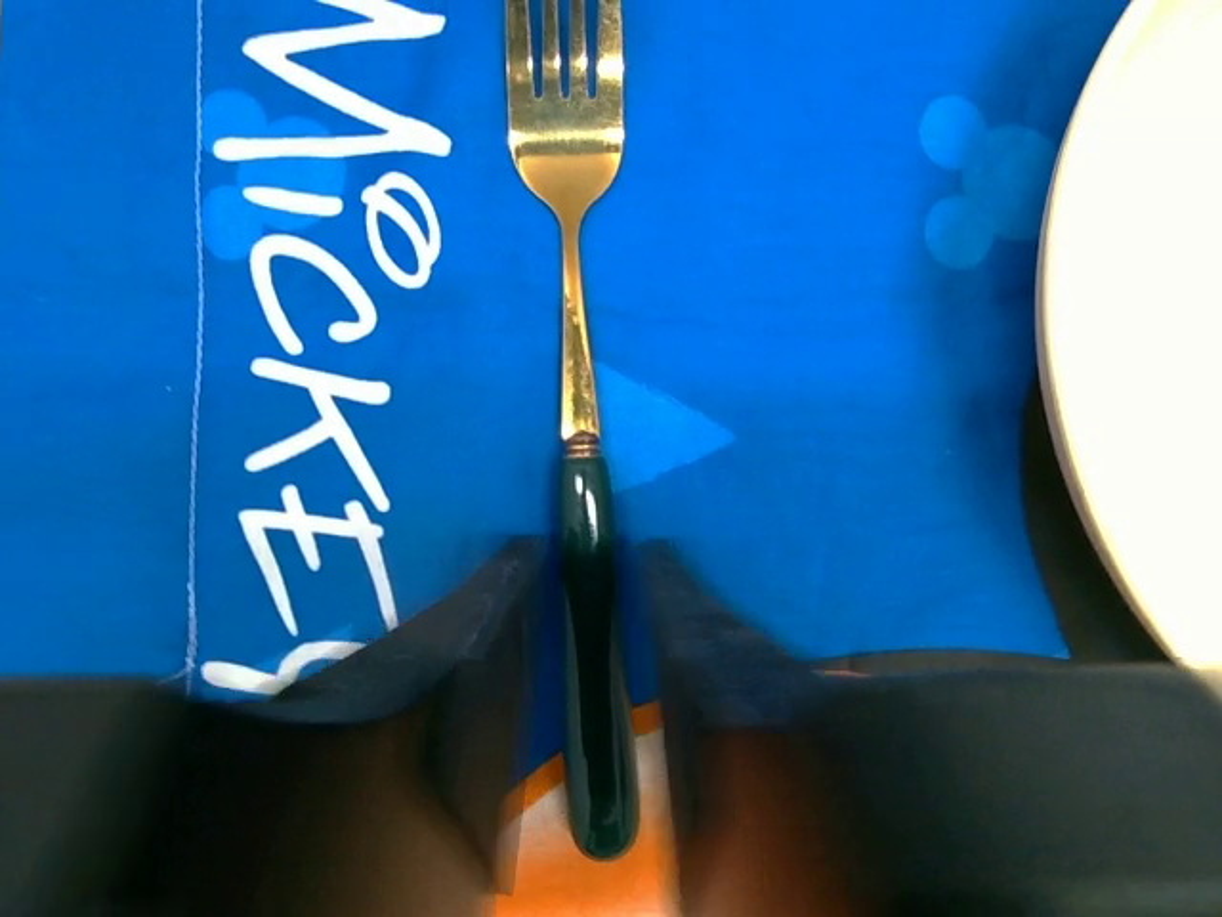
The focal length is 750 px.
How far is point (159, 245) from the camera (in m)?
0.158
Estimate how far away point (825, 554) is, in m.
0.156
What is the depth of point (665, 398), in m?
0.156
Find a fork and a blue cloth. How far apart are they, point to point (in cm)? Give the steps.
Fork: at (566, 123), depth: about 15.6 cm
Blue cloth: at (812, 234), depth: about 15.7 cm
Difference across the image: about 5.7 cm
Depth difference = 15.7 - 15.6 = 0.1 cm
Distance = sqrt(difference across the image^2 + depth difference^2) = sqrt(5.7^2 + 0.1^2) = 5.7 cm
